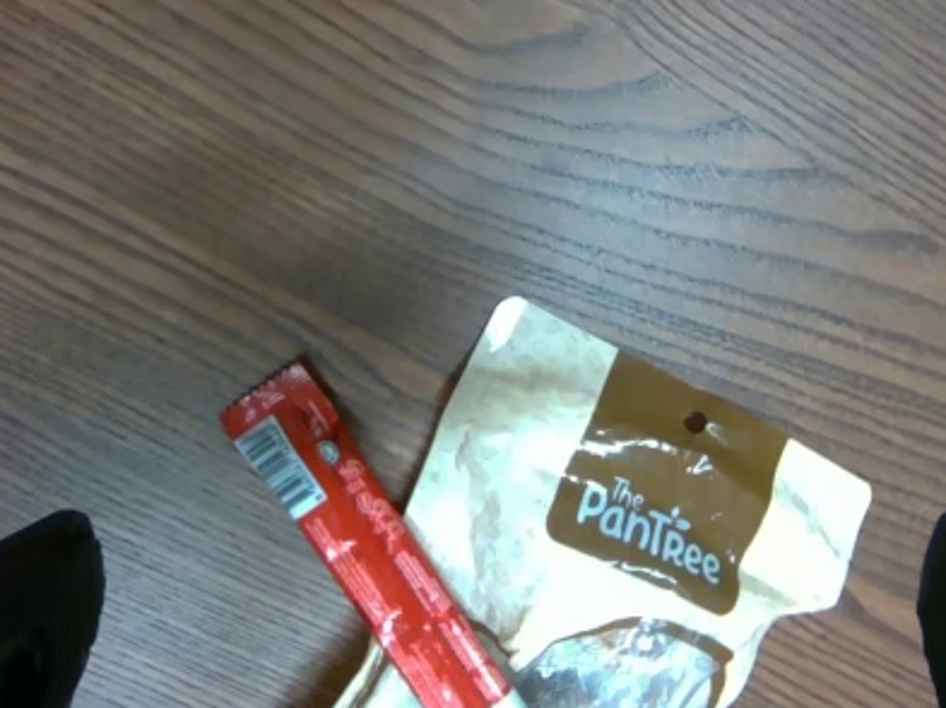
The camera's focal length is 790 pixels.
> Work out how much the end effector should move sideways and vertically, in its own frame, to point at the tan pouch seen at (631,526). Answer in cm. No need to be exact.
4 centimetres right, 11 centimetres down
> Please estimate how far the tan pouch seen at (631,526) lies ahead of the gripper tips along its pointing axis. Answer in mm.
121 millimetres
